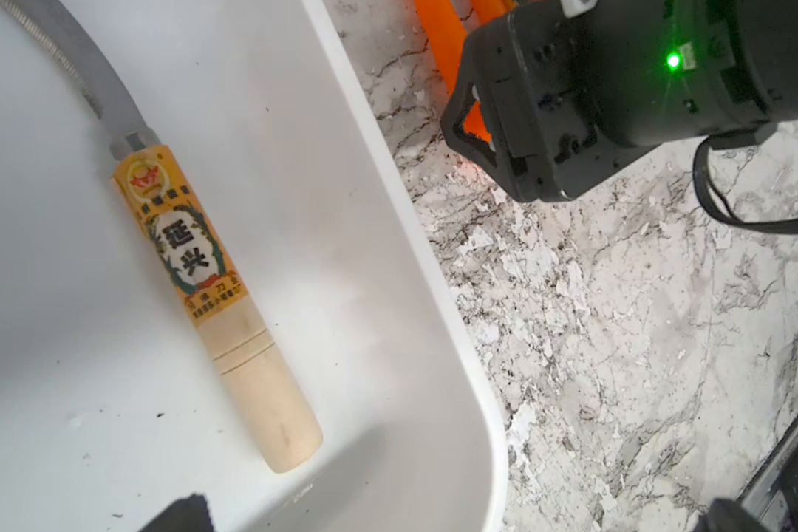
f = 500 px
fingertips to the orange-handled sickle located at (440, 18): left by 0.00 m; up by 0.06 m; forward by 0.23 m
